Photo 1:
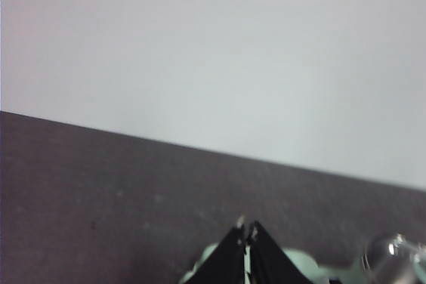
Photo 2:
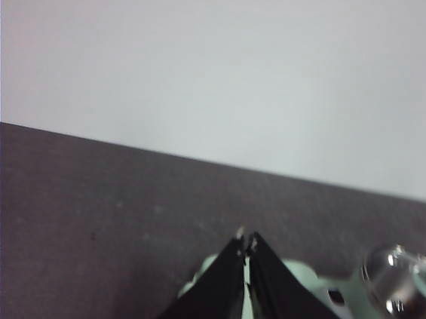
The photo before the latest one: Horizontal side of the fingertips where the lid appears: right
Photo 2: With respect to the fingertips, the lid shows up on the right side of the frame.
